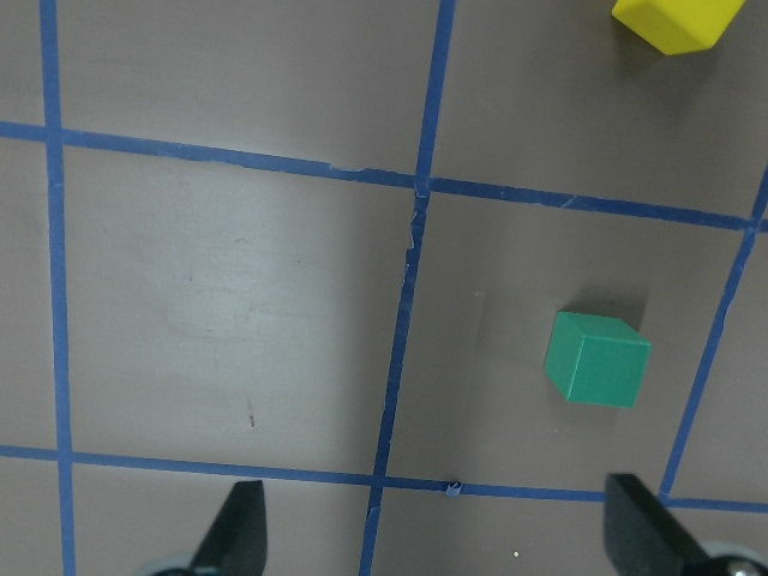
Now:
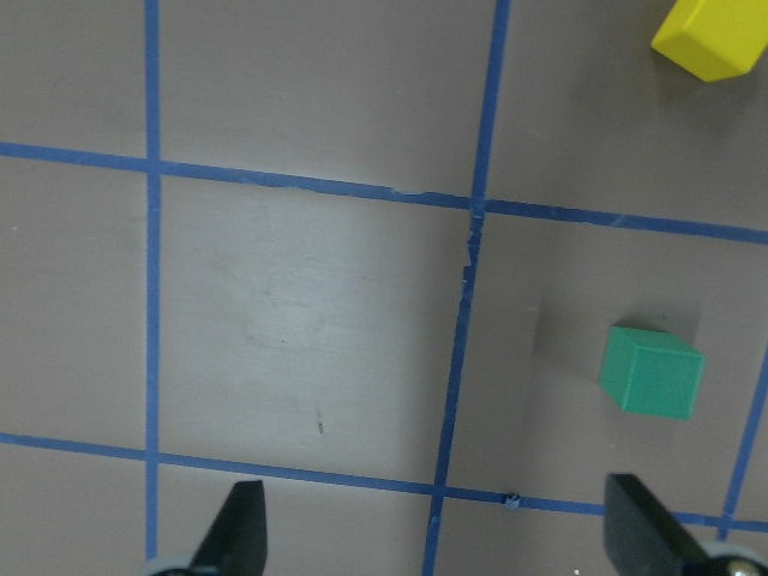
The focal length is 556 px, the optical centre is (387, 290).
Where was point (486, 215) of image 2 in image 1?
[432, 194]
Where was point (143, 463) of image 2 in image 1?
[55, 464]
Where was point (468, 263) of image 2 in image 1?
[411, 246]
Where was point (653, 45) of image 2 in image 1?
[614, 13]
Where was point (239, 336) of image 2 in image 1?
[159, 325]
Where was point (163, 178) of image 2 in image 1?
[66, 149]
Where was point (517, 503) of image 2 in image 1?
[459, 490]
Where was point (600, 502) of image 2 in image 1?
[541, 487]
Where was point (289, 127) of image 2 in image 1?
[211, 92]
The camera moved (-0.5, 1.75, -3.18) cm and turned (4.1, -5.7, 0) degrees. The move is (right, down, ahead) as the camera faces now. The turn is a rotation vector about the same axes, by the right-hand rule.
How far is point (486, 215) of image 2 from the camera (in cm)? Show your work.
In image 1: (432, 194)
Lens distortion: small
With the camera's turn undone = (432, 194) rotated by (-4.1, 5.7, 0) degrees = (488, 234)
Disparity in y = 234 - 215 = 19 px
Pixels from centre = 234 - 290 = -56 px
Depth = (focal length · move down - pixels from centre · move ahead) / disparity = (556 · 1.75 - (-56) · (-3.18)) / 19 = (973 - 178.08) / 19 = 794.92 / 19 = 41.8 cm
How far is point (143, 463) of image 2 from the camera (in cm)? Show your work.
In image 1: (55, 464)
Lens distortion: small
With the camera's turn undone = (55, 464) rotated by (-4.1, 5.7, 0) degrees = (119, 498)
Disparity in y = 498 - 463 = 35 px
Pixels from centre = 498 - 290 = 208 px
Depth = (focal length · move down - pixels from centre · move ahead) / disparity = (556 · 1.75 - 208 · (-3.18)) / 35 = (973 - (-661.44)) / 35 = 1634.44 / 35 = 46.7 cm
